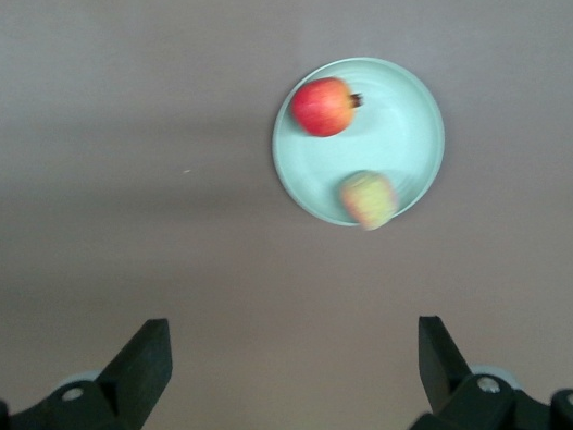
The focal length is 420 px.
> Distance, please: fingertips to the pale peach-like fruit @ (368,199). [cm] Tell me briefly.
The fingertips are 38.1cm from the pale peach-like fruit @ (368,199).
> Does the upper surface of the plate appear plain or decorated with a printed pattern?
The upper surface of the plate appears plain.
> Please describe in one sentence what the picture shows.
The picture shows a pale mint-coloured plate holding a red pomegranate-like fruit and a blurred yellow-green and pinkish fruit-like object on a plain greyish surface, with two black gripper fingers at the bottom.
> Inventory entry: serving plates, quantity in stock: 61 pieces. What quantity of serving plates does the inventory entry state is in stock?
The inventory entry states that 61 pieces are in stock.
> What is the vertical displacement of the round red fruit @ (322,107) from the gripper axis in the gripper frame? [cm] Tell me briefly.
Just 9.7cm up.
